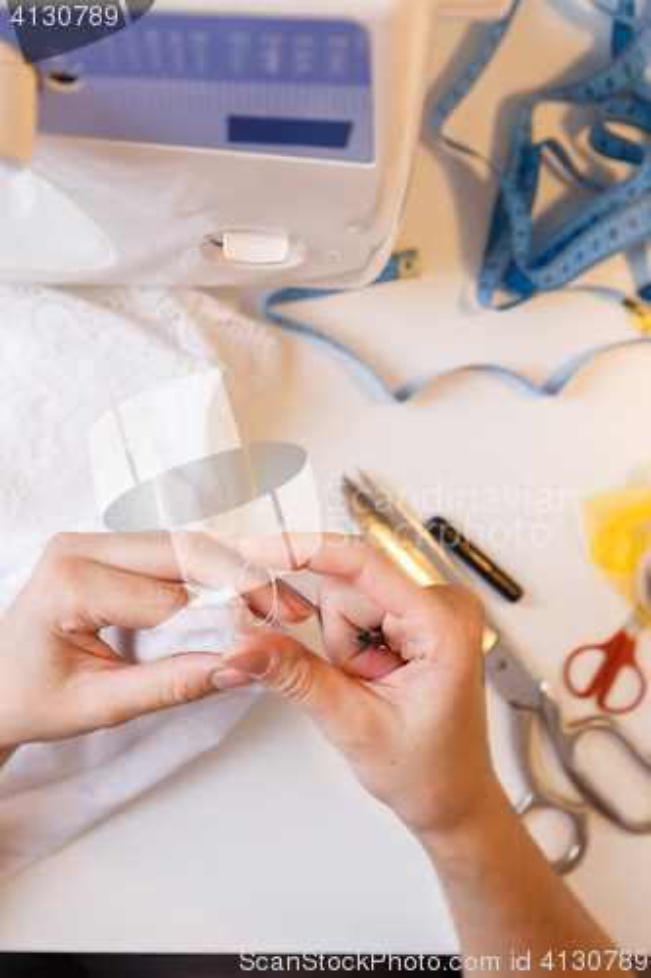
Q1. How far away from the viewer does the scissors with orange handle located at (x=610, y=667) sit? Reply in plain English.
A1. The estimated depth of the scissors with orange handle located at (x=610, y=667) from the camera is 0.512 m.

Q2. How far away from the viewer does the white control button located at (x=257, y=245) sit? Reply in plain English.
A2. The estimated depth of the white control button located at (x=257, y=245) from the camera is 0.392 m.

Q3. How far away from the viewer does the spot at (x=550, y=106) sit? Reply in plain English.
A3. The estimated depth of the spot at (x=550, y=106) from the camera is 0.532 m.

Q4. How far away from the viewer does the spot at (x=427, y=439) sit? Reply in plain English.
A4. The estimated depth of the spot at (x=427, y=439) from the camera is 0.524 m.

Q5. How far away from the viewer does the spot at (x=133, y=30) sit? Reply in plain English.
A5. The estimated depth of the spot at (x=133, y=30) from the camera is 0.303 m.

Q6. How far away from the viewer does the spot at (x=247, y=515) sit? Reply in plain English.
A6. The estimated depth of the spot at (x=247, y=515) from the camera is 0.485 m.

